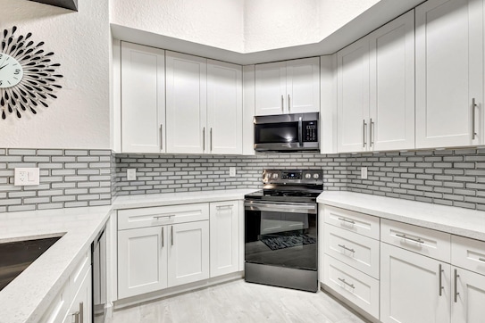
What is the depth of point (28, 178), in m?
1.76
